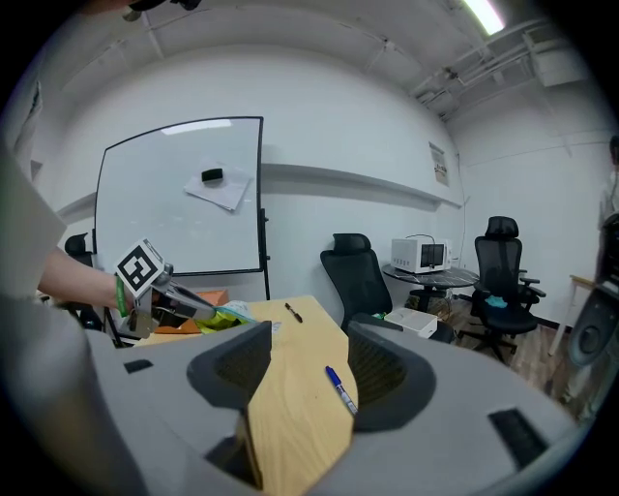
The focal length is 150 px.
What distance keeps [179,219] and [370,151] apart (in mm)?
1403

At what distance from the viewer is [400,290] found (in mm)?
1423

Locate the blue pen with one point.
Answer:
(339,387)

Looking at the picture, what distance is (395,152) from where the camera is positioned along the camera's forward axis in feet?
3.615

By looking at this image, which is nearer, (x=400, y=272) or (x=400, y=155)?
(x=400, y=272)

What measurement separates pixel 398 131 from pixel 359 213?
103.3 cm

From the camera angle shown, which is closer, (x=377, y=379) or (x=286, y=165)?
(x=377, y=379)

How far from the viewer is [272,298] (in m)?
1.054

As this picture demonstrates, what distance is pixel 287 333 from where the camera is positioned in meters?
0.365

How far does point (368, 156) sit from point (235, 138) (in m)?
0.967

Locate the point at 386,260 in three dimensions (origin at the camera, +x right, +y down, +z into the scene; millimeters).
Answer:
(748, 89, 1326)

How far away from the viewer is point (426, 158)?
4.109 ft

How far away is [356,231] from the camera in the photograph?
3.938ft

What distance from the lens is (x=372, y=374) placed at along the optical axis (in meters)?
0.073

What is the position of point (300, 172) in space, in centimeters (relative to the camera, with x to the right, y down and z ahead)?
(-6.6, -55.9, 97.3)

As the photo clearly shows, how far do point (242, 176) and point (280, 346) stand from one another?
740 millimetres

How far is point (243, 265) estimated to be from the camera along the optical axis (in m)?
0.703
